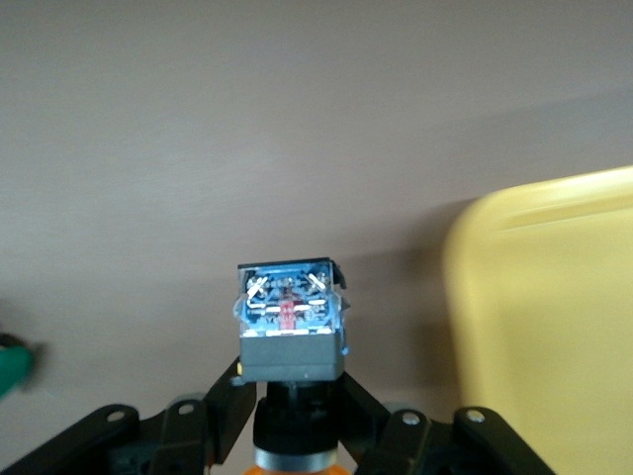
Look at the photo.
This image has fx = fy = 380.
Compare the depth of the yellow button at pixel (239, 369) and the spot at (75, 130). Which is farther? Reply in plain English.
The spot at (75, 130) is the more distant one.
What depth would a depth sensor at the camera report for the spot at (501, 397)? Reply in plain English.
Depth: 22.7 centimeters.
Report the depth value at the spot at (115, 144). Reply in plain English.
Depth: 23.7 centimeters.
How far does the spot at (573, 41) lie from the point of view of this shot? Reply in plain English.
Close to 21.5 centimeters.
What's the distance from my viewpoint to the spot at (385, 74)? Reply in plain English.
Depth: 22.3 centimeters.
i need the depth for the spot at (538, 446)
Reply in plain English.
Roughly 22.8 centimeters.
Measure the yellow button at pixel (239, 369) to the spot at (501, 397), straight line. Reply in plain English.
That's roughly 17.4 centimeters.
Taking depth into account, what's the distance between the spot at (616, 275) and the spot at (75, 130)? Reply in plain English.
Approximately 33.9 centimeters.
